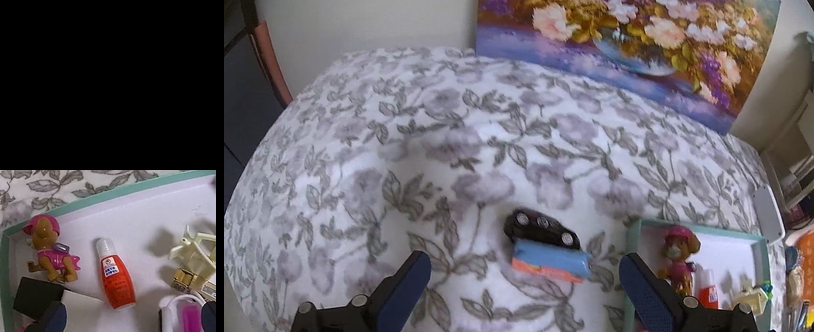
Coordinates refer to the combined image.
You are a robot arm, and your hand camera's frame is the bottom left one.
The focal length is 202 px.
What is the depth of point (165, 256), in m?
0.216
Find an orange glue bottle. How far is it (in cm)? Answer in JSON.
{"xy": [117, 281], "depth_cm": 18.8}
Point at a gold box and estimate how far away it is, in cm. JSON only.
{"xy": [208, 290], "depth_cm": 17.7}
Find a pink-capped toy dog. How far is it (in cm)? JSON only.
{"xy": [51, 248], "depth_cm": 20.0}
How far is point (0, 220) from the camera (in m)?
0.255
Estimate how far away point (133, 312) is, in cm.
19.6
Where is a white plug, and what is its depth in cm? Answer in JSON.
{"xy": [80, 313], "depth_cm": 17.2}
